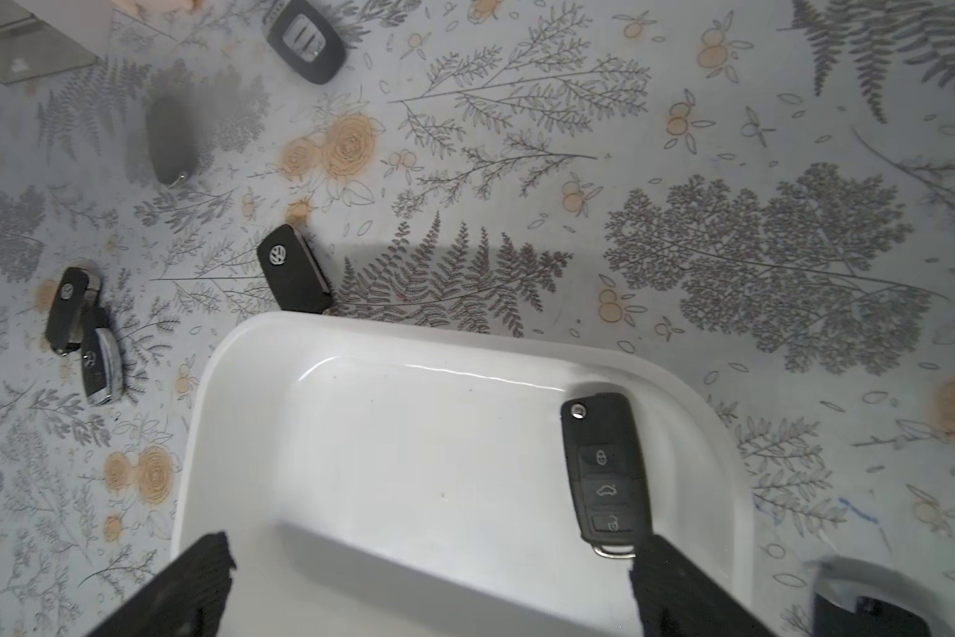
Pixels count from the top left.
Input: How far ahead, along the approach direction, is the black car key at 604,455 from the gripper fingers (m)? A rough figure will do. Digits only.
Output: 0.08
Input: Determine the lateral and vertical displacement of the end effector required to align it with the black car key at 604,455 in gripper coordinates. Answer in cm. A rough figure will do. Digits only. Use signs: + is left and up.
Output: (-8, -5)
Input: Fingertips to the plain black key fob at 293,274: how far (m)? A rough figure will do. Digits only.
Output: 0.21
